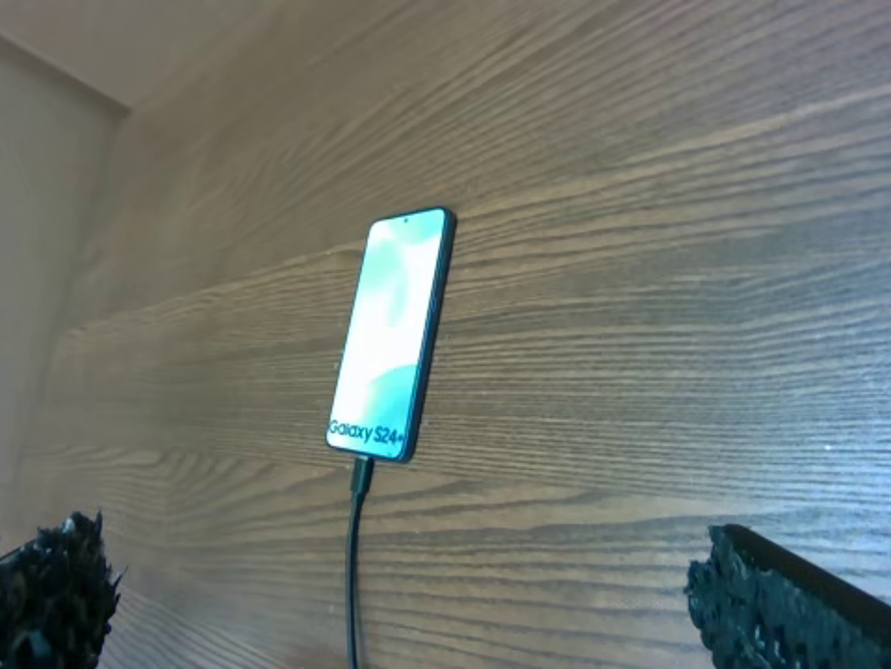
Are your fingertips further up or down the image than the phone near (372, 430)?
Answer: down
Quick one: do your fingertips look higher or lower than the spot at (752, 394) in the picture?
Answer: lower
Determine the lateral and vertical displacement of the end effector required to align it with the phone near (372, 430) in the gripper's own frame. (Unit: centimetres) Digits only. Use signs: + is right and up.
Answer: -2.9, -13.5
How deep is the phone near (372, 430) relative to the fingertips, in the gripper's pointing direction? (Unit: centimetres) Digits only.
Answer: 23.6
